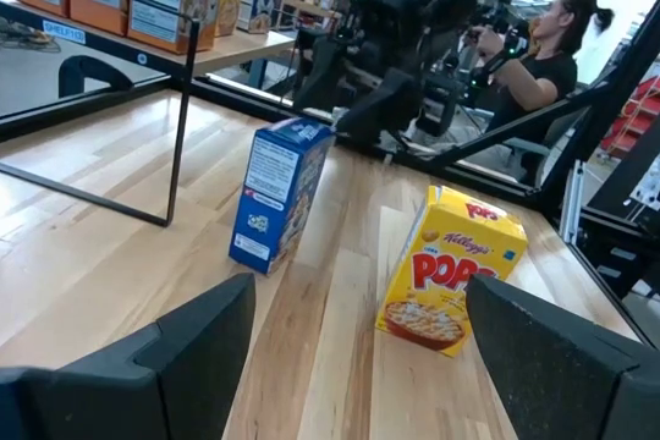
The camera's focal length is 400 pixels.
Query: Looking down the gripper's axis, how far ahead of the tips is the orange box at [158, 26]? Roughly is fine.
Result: Approximately 24 cm
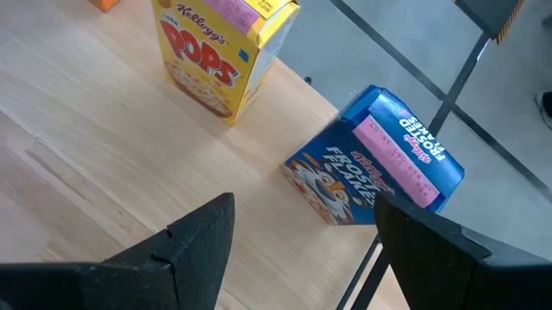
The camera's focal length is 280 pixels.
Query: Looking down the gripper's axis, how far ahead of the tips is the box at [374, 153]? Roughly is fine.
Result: Approximately 4 cm
